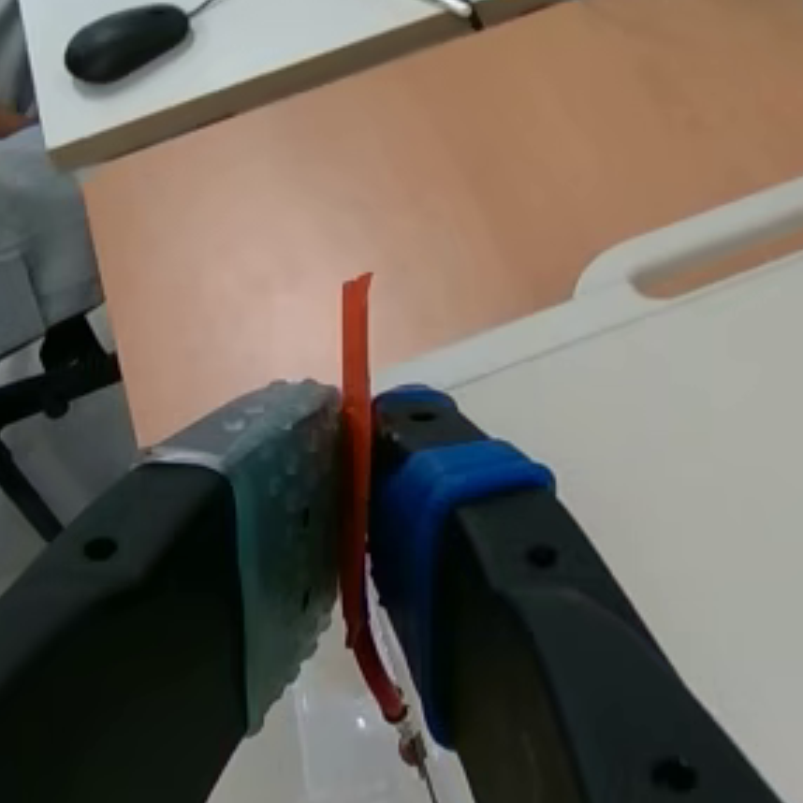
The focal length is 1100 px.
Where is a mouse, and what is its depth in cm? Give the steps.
Location: (127, 40)
Opposite edges: (68, 70), (183, 12)
Size in the image = √((183 - 68)² + (70 - 12)²) = 129 px
Physical size ≈ 10.3 cm
Distance = focal length · physical size / size in the image = 1100 · 10.3 / 129 = 87.8 cm
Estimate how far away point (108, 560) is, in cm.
8.7
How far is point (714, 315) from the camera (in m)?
0.397
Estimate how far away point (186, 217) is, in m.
0.781
